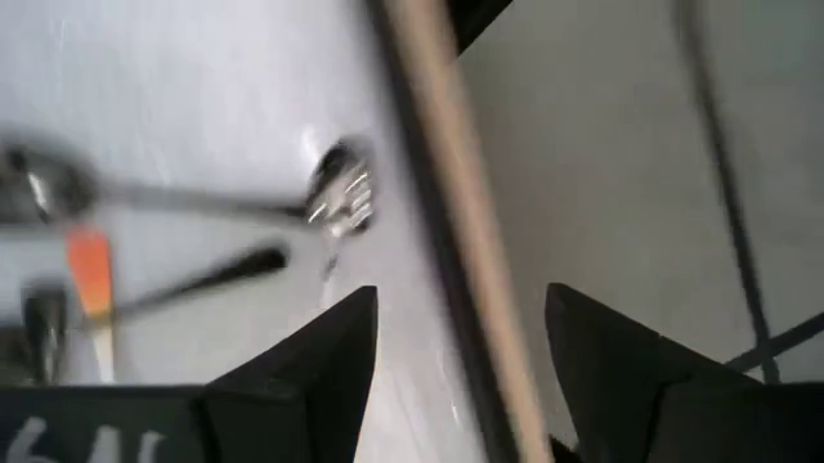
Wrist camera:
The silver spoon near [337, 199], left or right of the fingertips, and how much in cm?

Something like 6 centimetres left.

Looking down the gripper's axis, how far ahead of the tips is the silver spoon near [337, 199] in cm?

Around 14 centimetres to go.

